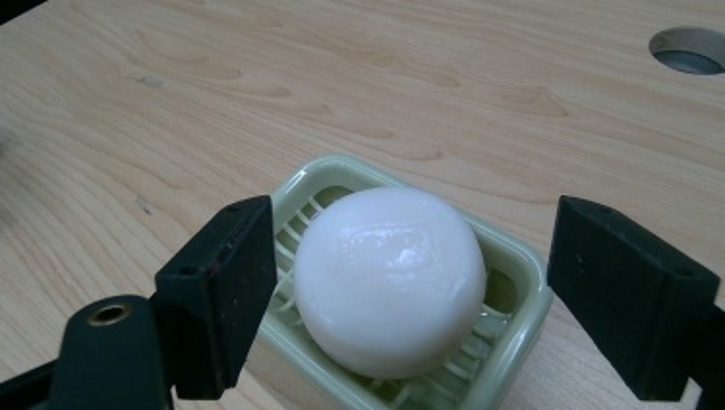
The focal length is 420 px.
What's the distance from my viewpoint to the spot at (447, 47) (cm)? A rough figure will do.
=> 29 cm
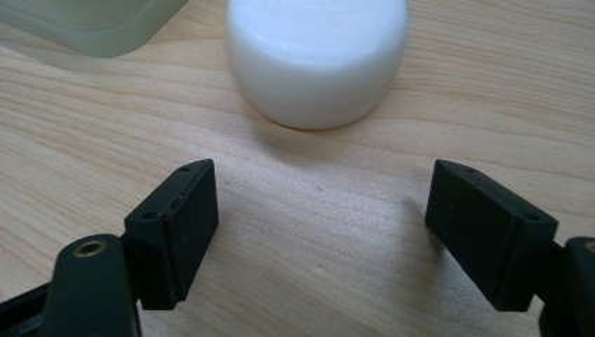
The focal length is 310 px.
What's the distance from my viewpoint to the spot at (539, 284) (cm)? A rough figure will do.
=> 6 cm
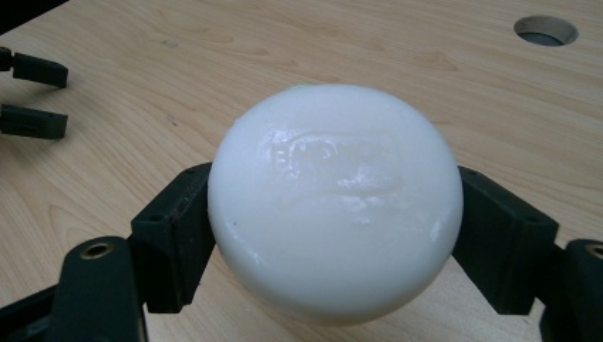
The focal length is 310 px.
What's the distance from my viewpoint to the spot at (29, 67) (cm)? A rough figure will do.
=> 29 cm
